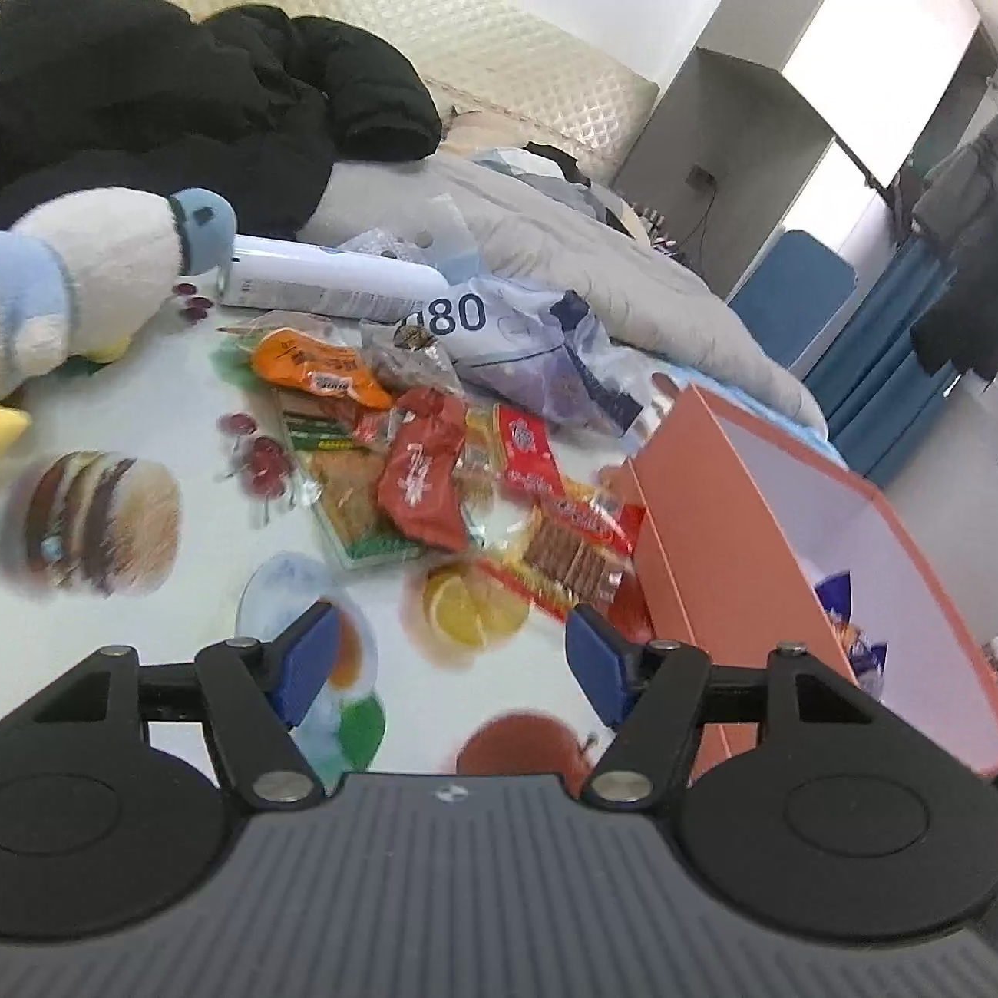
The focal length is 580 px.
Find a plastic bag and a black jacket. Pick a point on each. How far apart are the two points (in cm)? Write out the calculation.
Plastic bag: pixel (517, 341), depth ≈ 47.0 cm
Black jacket: pixel (73, 95), depth ≈ 33.8 cm
Offset across the image ≈ 45.5 cm
Depth offset = 47.0 − 33.8 = 13.2 cm
Total distance = √(offset across the image² + depth offset²) = √(45.5² + 13.2²) = 47.4 cm
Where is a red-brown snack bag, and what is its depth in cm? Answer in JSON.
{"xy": [418, 494], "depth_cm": 33.4}
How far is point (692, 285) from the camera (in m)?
1.067
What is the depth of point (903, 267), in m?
1.754
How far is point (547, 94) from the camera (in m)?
1.579
